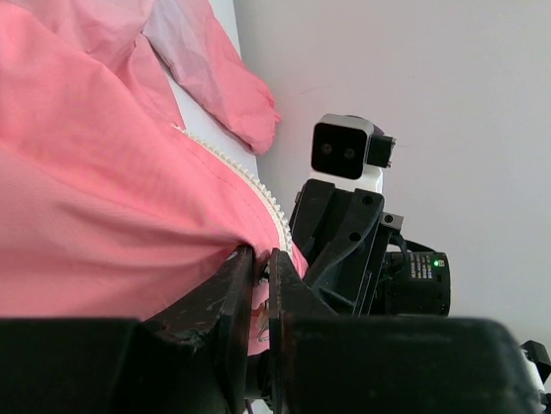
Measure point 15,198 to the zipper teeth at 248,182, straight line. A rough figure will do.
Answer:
9 cm
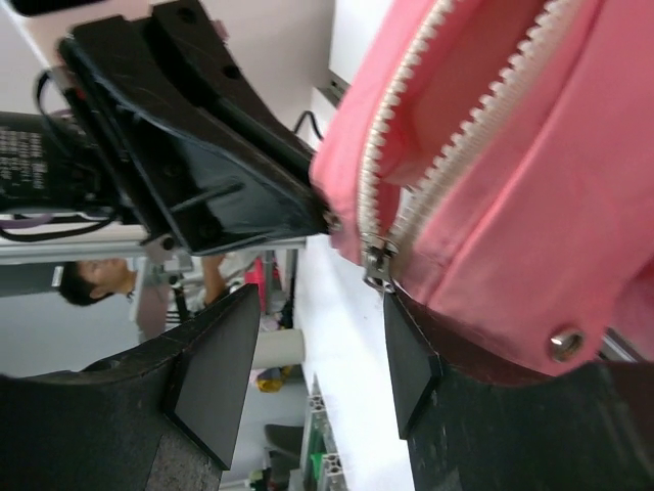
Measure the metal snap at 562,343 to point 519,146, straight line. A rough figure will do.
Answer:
6 cm
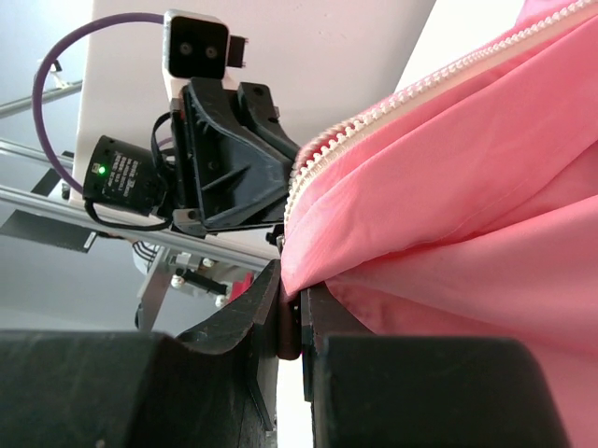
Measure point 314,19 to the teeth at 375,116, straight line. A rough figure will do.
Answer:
61 cm
